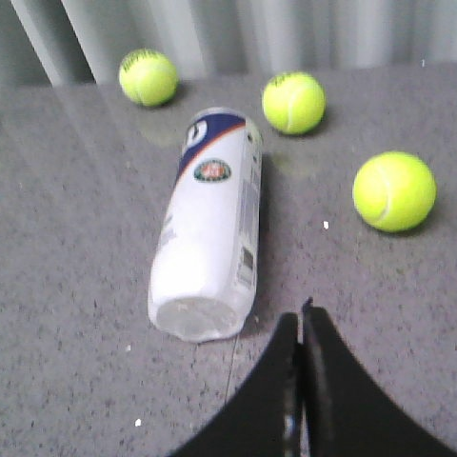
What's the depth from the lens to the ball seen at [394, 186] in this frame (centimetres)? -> 36cm
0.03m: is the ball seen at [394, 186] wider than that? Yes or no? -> Yes
